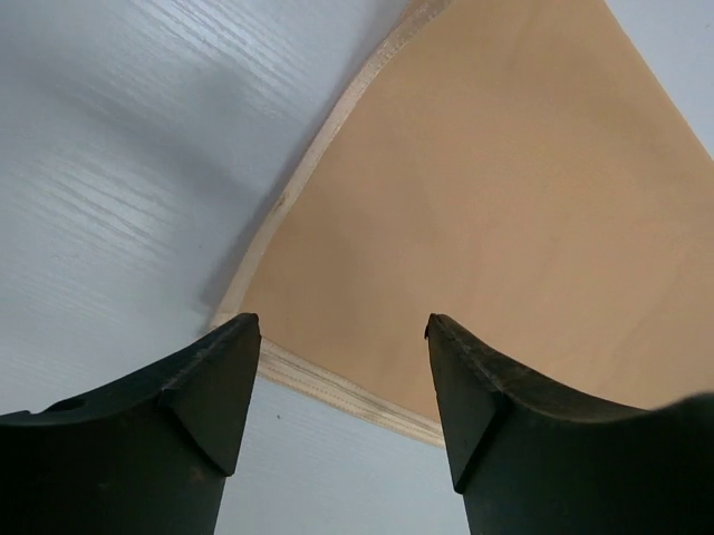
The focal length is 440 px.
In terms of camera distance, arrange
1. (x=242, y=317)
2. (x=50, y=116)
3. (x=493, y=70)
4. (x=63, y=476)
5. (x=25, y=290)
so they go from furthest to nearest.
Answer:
(x=493, y=70)
(x=25, y=290)
(x=50, y=116)
(x=242, y=317)
(x=63, y=476)

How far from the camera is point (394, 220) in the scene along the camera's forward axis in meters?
0.222

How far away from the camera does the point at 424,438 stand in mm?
288

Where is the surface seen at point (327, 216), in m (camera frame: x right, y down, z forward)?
(-0.016, -0.028, 0.212)

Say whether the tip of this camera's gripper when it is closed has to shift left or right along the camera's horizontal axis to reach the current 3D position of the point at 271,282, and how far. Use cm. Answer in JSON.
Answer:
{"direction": "left", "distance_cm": 3.8}

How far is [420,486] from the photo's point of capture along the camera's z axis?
306 mm

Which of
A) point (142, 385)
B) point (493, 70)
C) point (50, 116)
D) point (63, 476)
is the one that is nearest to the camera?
point (63, 476)

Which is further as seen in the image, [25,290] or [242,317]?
[25,290]

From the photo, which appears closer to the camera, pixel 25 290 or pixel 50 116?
pixel 50 116

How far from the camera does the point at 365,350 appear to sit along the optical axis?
0.248m

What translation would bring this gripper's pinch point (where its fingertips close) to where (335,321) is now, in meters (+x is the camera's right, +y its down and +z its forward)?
(-0.007, 0.009, 0.085)

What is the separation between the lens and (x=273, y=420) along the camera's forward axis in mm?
248

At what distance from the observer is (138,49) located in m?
0.165

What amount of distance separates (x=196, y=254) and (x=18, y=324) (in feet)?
0.269

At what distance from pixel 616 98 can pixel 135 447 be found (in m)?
0.268

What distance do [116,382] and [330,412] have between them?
182 mm

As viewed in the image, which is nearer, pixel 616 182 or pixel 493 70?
pixel 493 70

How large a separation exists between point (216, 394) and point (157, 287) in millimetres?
109

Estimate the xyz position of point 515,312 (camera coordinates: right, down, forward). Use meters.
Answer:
(0.097, 0.024, 0.271)

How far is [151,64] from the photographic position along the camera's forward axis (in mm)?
168

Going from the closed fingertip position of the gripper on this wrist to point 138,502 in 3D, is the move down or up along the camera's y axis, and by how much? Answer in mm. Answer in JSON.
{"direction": "down", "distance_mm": 23}

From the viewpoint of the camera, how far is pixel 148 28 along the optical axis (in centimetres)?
16.4

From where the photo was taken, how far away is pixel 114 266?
0.633 ft

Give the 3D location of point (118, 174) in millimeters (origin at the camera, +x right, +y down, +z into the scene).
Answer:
(-100, -41, 180)

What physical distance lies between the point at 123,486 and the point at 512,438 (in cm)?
6.5

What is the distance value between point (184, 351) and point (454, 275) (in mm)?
170

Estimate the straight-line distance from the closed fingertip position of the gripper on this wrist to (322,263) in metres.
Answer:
0.075
